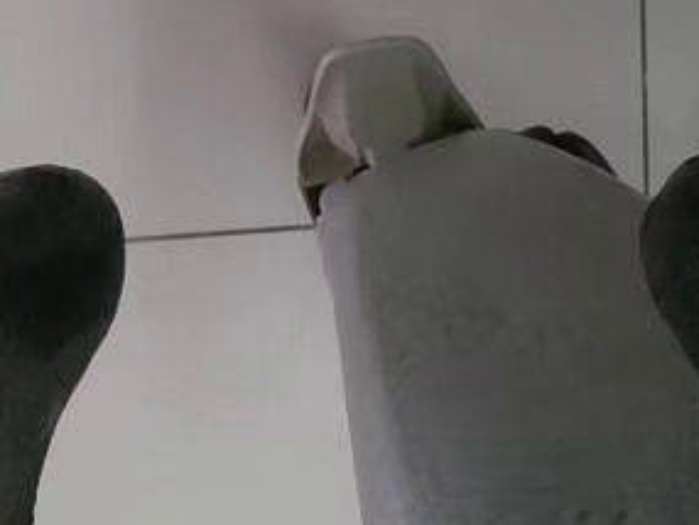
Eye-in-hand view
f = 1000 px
- How far is point (570, 52) away from point (20, 344)?
[1] 94 centimetres
[2] 57 centimetres
- 2
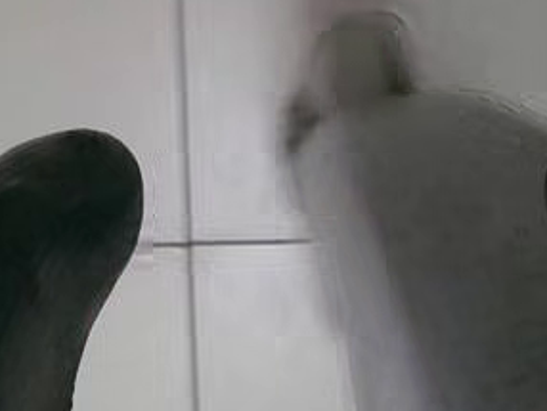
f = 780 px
- How far is point (157, 297) away from point (161, 306)? A rough figure will do.
- 1 centimetre.
